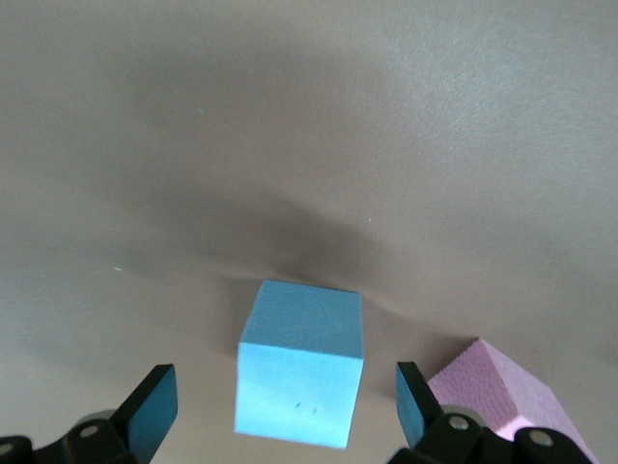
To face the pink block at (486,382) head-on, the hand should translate 107 millimeters right and 27 millimeters down.
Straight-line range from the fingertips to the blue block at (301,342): 17 millimeters.
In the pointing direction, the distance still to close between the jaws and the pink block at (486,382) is 37 millimeters.
